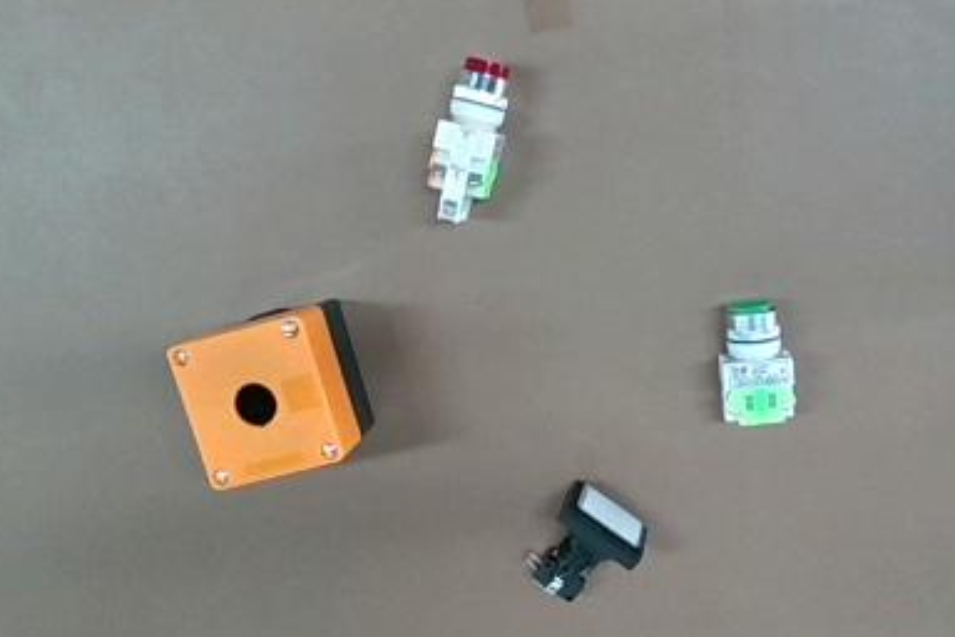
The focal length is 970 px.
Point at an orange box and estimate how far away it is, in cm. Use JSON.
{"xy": [269, 386], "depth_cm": 46.7}
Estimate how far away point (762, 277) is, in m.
0.523
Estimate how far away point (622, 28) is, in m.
0.502
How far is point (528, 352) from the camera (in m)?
0.533
